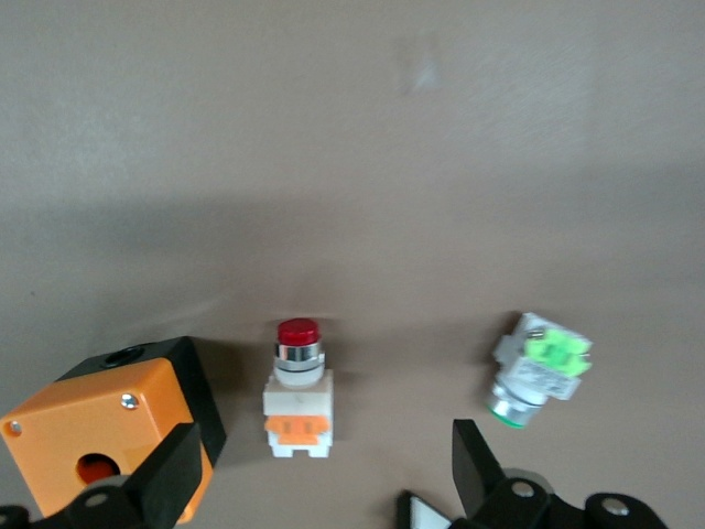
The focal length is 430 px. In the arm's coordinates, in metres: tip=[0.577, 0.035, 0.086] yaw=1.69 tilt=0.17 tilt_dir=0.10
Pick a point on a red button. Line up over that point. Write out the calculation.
Red button: at (297, 333)
Spot straight below the gripper: (338, 333)
Offset right in the image ≈ -0.021 m
Offset up in the image ≈ 0.010 m
Image right, in the arm's axes = (cos(yaw), sin(yaw)) = (cos(1.69), sin(1.69)) = (-0.119, 0.993)
Image up, in the arm's axes = (-sin(yaw), cos(yaw)) = (-0.993, -0.119)
Move = offset right × image right + offset up × image up = -0.021 × (-0.119, 0.993) + 0.010 × (-0.993, -0.119) = (-0.007, -0.022) m
New position = tip + move = (0.577, 0.035) + (-0.007, -0.022) = (0.570, 0.013) m
Distance to move = √((-0.007)² + (-0.022)²) = 0.023 m
Already lined up (within 0.02 m)? 0.023 ≥ 0.02, so no
